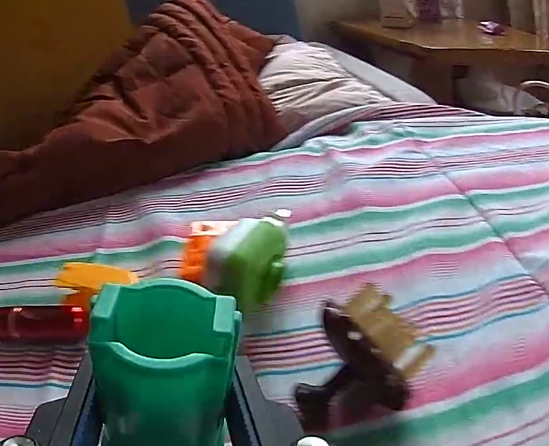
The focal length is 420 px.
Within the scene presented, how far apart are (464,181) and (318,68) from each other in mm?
331

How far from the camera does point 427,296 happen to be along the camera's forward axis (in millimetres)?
260

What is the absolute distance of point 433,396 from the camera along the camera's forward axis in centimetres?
19.9

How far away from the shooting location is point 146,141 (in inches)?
16.02

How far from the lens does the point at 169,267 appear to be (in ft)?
0.985

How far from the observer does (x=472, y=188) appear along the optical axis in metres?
0.365

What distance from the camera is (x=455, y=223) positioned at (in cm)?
32.4

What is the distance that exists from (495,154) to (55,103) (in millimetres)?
858

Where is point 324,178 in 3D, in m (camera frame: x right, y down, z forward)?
(0.048, -0.042, 0.395)

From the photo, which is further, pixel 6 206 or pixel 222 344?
pixel 6 206

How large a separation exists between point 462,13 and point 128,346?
1.479 m

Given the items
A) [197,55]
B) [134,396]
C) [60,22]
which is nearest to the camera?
[134,396]

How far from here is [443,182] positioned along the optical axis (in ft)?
1.234

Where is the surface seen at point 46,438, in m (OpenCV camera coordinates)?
(-0.044, 0.044, 0.068)

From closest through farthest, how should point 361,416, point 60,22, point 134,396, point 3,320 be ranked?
point 134,396 < point 361,416 < point 3,320 < point 60,22

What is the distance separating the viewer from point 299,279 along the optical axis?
0.286 m

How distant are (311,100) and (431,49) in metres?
0.411

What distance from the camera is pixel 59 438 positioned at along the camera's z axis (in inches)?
2.71

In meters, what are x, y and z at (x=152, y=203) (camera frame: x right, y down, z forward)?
(-0.114, -0.019, 0.381)

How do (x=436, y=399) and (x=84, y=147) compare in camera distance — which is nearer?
(x=436, y=399)

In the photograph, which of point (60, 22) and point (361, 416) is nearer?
point (361, 416)

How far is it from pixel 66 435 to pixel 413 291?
0.777ft

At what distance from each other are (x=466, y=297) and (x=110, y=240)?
28.5 cm
